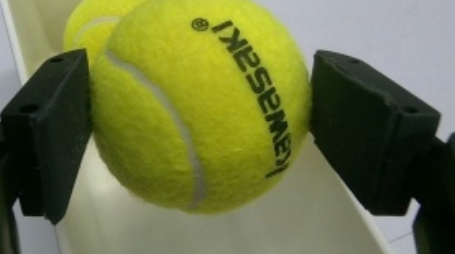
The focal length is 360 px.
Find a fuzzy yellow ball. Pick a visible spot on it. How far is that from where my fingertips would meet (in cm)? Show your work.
Where the fingertips would meet: at (192, 91), depth ≈ 10.8 cm
Fuzzy yellow ball: at (202, 99), depth ≈ 8.2 cm
Ahead = object depth - fingertip depth = 8.2 - 10.8 = -2.6 cm
Right of the fingertips ≈ 0.1 cm
Down from the fingertips ≈ 0.3 cm
Straight-line distance = √(ahead² + right² + down²) = √((-2.6)² + 0.1² + 0.3²) = 2.6 cm
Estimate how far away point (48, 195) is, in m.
0.07
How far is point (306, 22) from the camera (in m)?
0.27
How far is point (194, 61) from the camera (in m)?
0.08
